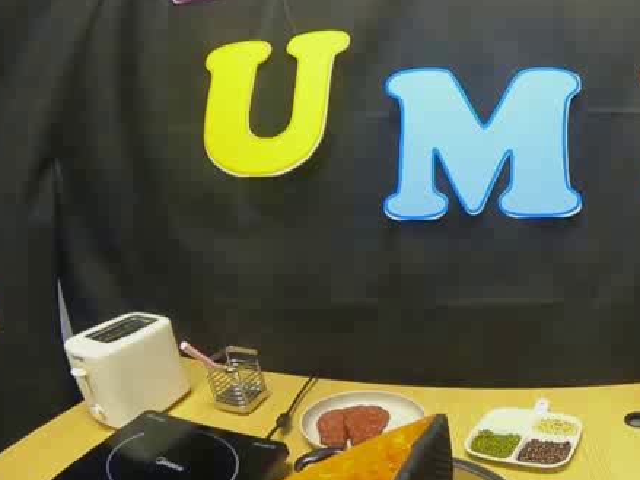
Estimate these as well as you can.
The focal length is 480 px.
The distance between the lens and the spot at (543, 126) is 28.3 inches.
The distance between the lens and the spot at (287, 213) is 36.9 inches.
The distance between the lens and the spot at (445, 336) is 32.8 inches.
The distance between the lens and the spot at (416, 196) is 32.5 inches.
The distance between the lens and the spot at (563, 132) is 27.8 inches.
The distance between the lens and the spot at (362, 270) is 34.9 inches.
